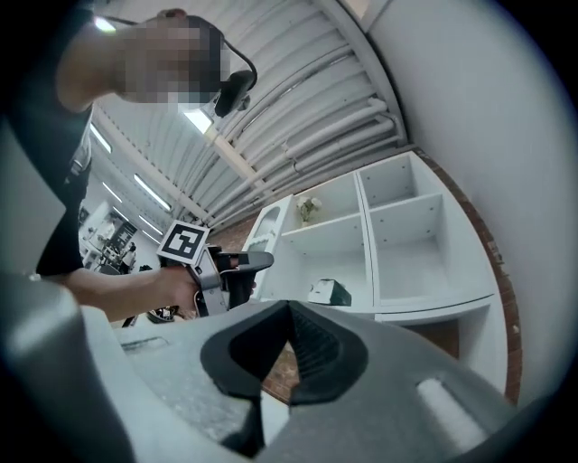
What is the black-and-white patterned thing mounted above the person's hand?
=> It is a fiducial marker, a printed square tag that cameras can track.
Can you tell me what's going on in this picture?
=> A person wearing a headset holds a gripper device beside a white shelving unit in an indoor space, seen through a fisheye lens with another gripper's dark jaws in front.
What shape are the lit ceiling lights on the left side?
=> They are long, thin, straight strips.
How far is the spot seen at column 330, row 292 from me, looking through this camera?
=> 38.2 cm
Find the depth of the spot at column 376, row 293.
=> 29.6 cm
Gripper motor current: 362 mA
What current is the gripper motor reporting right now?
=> The gripper motor current is 362 mA.
